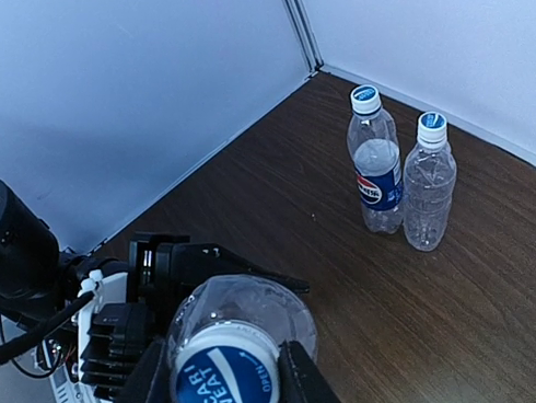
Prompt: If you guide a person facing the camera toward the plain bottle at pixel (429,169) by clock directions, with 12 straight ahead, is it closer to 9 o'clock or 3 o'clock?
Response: 9 o'clock.

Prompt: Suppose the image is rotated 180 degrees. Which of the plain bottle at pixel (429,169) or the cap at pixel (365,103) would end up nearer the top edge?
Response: The plain bottle.

